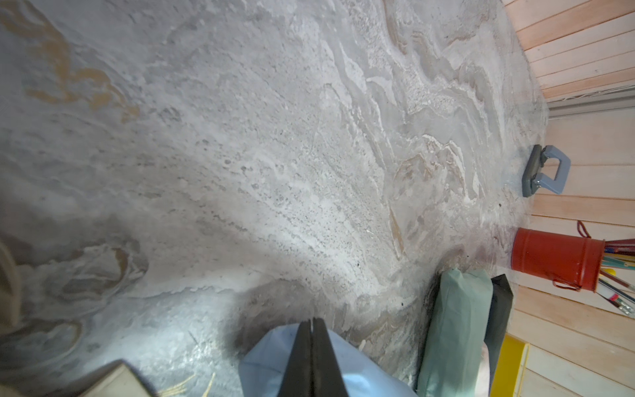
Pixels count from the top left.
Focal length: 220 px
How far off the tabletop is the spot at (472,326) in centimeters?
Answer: 4.0 centimeters
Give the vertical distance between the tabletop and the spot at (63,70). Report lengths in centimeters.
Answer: 0.0 centimeters
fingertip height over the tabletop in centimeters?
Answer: 4.1 centimeters
